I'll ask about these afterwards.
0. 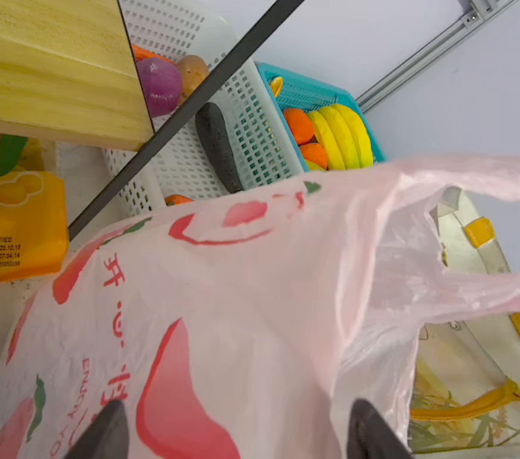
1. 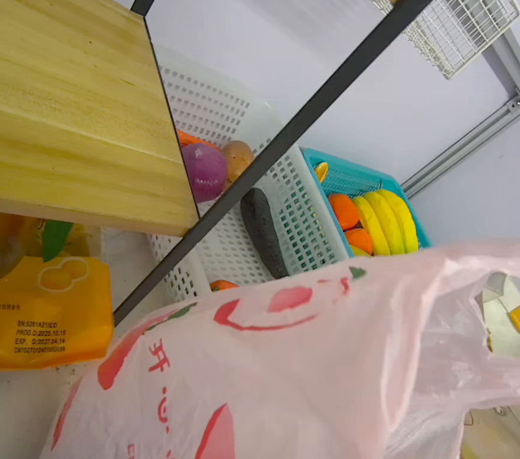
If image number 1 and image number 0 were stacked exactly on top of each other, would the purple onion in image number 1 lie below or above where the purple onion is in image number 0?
below

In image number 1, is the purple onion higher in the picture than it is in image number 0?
no

